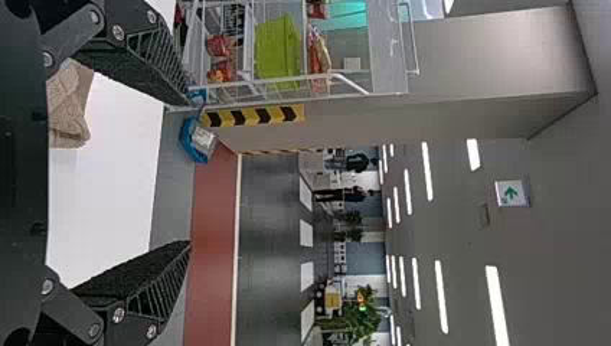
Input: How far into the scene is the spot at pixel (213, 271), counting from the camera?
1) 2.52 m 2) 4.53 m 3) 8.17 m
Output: 1
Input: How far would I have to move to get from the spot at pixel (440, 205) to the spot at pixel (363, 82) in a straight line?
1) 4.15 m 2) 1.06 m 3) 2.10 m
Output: 1
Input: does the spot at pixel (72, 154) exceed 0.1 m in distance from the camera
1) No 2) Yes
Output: 2
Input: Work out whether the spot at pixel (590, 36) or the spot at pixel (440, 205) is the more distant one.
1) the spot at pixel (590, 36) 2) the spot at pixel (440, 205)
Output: 2
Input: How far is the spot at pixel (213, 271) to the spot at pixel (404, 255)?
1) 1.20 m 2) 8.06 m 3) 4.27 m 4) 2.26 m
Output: 2
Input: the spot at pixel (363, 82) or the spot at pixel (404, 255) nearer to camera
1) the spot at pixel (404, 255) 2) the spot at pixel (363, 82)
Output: 2
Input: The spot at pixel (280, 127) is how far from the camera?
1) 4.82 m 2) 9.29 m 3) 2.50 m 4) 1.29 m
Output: 3
